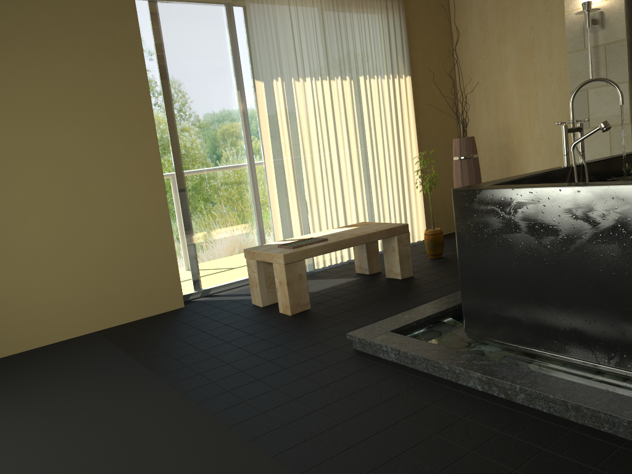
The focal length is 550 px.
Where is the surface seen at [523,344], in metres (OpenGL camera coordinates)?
(0.91, -0.50, -2.39)

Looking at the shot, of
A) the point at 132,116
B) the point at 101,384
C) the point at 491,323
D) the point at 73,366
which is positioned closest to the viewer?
the point at 491,323

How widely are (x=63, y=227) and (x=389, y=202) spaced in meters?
2.85

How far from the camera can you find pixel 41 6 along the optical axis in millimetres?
3425

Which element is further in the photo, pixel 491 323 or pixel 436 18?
pixel 436 18

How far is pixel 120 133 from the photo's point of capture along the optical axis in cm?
374

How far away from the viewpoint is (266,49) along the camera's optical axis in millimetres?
4342

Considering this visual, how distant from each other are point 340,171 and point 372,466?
333 centimetres

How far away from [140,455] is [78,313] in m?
1.91

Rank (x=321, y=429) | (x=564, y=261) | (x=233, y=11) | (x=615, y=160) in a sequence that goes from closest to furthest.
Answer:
(x=321, y=429)
(x=564, y=261)
(x=615, y=160)
(x=233, y=11)

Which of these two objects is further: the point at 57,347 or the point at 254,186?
the point at 254,186

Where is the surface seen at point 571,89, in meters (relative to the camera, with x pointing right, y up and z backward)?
(2.07, 1.13, -4.43)

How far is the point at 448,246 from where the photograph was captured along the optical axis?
5.06 m

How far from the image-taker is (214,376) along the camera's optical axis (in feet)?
8.64

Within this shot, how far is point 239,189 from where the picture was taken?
4.48 metres

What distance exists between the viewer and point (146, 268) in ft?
12.7

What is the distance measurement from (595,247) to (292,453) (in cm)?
134

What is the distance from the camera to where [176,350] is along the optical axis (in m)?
3.08

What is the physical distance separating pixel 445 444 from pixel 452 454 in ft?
0.22

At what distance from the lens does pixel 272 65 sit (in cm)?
438

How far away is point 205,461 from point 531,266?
1490 mm

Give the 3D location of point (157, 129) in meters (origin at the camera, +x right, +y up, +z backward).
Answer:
(-1.18, 0.73, -4.06)
